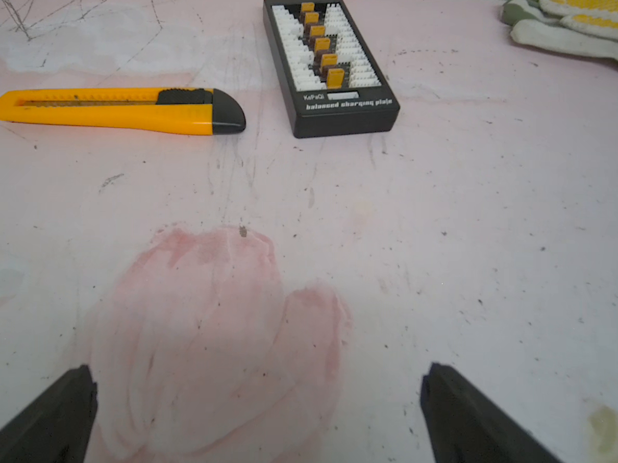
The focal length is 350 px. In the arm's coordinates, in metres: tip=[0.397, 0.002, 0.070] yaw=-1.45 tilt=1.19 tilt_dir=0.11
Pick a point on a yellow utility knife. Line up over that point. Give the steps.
Yellow utility knife: at (177, 110)
Going straight down, the gripper lands at: (260, 429)
Error right in the image ≈ -0.052 m
Error up in the image ≈ 0.159 m
Image right, in the arm's axes = (cos(yaw), sin(yaw)) = (cos(-1.45), sin(-1.45)) = (0.121, -0.993)
Image up, in the arm's axes = (-sin(yaw), cos(yaw)) = (0.993, 0.121)
Move = error right × image right + error up × image up = -0.052 × (0.121, -0.993) + 0.159 × (0.993, 0.121) = (0.152, 0.071) m
Target = tip + move = (0.397, 0.002) + (0.152, 0.071) = (0.549, 0.073) m
Distance to move = √(0.152² + 0.071²) = 0.168 m
Lined up before the move (within 0.02 m)? 0.168 ≥ 0.02, so no
